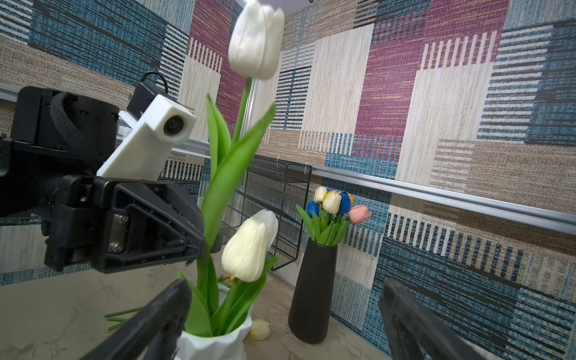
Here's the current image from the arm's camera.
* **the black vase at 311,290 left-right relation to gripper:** right
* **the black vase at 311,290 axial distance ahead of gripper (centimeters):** 25
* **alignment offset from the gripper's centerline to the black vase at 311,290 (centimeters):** 6 right / 34 down
